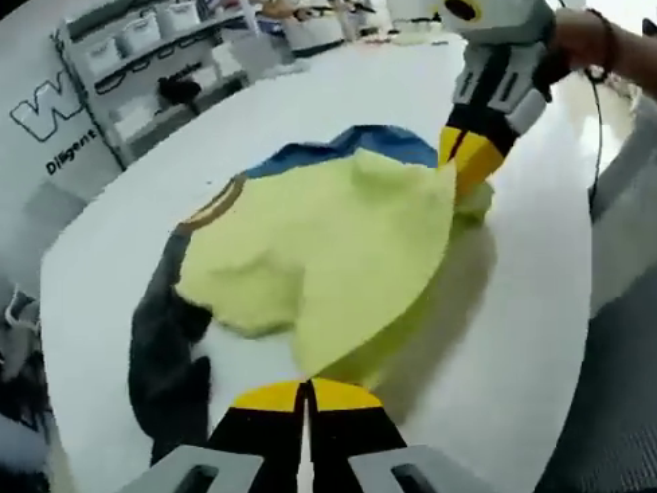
the dark grey sleeve at [167, 341] depth (from camera)	25.8 centimetres
sensor-to-surface at [362, 214] distance	32.1 centimetres
distance from the white bench at [513, 335] to the dark grey sleeve at [167, 341]	33.5 centimetres
Euclidean the surface at [89, 89]–the blue template at [372, 143]	192.8 centimetres
the blue template at [372, 143] distance to camera	43.3 centimetres
which farther the white bench at [513, 335] vs the surface at [89, 89]	the surface at [89, 89]
dist the surface at [520, 82] to the surface at [132, 188]	82.9 centimetres
